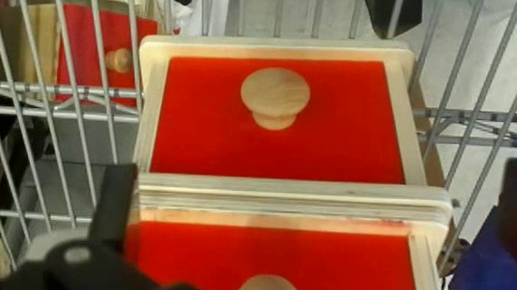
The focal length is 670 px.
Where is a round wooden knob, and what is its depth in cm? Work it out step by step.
Pixel: (273, 90)
Edge pixels: (251, 111), (303, 78)
Size in the image = √((303 − 251)² + (111 − 78)²) = 62 px
Real size ≈ 3.1 cm
Depth = focal length × real size ÷ size in the image = 670 × 3.1 ÷ 62 = 33.5 cm
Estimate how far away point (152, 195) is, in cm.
29.1
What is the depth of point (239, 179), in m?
0.294
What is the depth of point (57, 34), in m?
0.610
